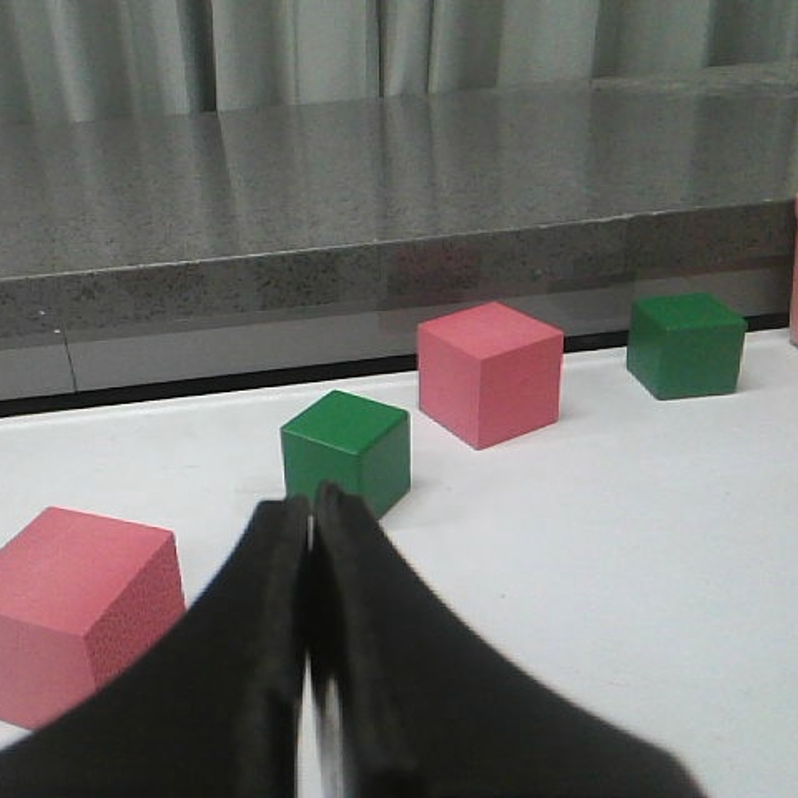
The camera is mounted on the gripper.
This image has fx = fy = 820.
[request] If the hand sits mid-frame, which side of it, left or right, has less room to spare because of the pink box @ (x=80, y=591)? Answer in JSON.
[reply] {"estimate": "left"}
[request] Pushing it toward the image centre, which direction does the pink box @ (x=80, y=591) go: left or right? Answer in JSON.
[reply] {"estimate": "right"}
